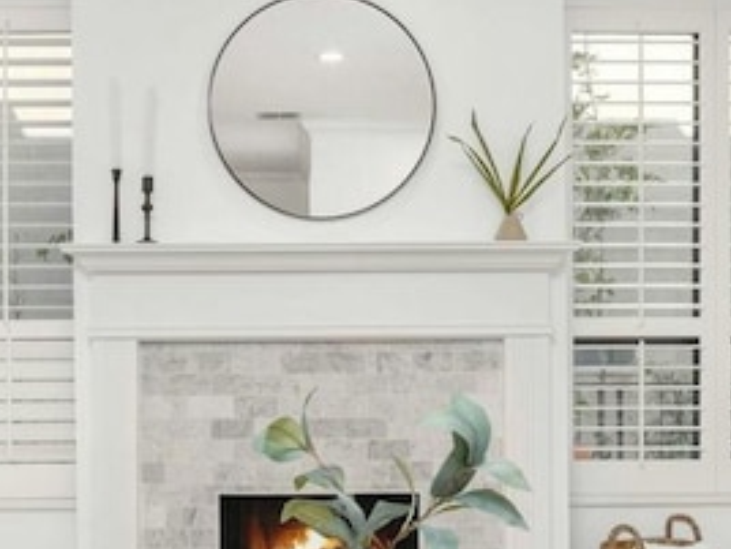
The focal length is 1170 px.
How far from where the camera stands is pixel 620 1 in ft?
15.6

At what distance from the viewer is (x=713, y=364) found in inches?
186

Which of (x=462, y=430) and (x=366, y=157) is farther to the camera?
(x=366, y=157)

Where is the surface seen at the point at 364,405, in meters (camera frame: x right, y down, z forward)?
(-0.01, 0.48, 4.26)

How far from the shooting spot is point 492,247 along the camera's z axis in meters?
4.19

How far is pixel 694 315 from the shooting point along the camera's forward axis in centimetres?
474

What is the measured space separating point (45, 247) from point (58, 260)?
0.25ft

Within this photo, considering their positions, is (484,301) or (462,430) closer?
(462,430)

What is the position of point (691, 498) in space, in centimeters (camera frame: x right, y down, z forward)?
(129, 89, 468)

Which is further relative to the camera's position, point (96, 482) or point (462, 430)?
point (96, 482)

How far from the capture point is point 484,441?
1.95m

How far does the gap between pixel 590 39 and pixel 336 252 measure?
1.45 m

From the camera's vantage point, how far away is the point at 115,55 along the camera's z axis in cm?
430

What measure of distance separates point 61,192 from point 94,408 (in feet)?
3.17

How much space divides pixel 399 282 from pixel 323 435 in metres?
0.62

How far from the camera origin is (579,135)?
4.72 m

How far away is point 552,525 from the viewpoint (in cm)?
423

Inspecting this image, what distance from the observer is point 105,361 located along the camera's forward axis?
419 cm

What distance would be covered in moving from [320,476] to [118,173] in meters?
2.46

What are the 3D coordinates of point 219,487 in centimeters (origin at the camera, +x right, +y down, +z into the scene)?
(-53, 77, 419)

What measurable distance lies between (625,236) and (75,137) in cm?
218
